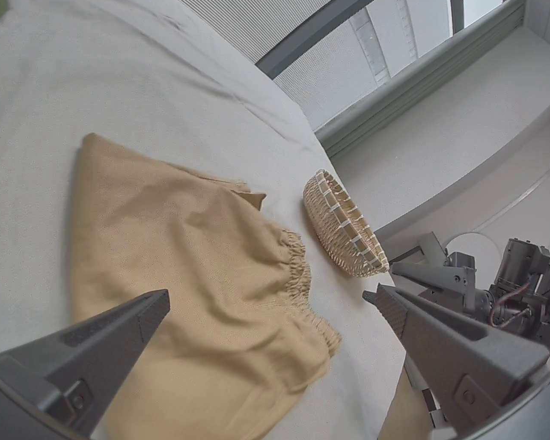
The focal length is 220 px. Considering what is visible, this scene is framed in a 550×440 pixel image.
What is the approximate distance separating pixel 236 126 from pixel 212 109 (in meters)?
0.06

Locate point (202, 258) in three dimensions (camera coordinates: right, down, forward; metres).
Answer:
(-0.056, 0.031, 0.169)

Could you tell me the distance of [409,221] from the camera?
6.762ft

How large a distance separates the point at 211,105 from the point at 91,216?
32.9 cm

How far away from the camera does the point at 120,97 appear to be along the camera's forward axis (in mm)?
199

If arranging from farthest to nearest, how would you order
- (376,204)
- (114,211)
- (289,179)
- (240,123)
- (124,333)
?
(376,204), (289,179), (240,123), (114,211), (124,333)

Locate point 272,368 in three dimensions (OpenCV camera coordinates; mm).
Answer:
(-1, 116, 160)

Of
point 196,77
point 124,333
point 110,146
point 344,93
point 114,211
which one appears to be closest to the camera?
point 124,333

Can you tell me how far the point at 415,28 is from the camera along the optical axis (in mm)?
1056

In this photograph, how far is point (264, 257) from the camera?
0.755ft

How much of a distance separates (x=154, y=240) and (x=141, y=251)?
0.53 inches

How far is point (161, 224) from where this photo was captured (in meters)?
0.15

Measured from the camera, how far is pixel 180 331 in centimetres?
12.4

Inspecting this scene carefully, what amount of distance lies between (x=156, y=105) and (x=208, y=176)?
12.3 cm

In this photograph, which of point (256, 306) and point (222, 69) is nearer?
point (256, 306)

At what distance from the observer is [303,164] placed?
2.192 feet

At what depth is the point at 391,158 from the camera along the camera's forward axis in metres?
1.71

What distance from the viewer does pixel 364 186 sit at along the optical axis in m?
1.83

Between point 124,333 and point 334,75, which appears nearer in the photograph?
point 124,333

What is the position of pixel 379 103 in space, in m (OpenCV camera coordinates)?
(0.836, -0.884, 1.479)

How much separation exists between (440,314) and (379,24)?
5.500ft

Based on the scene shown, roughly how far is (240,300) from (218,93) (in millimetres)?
418

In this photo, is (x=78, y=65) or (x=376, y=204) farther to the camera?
(x=376, y=204)
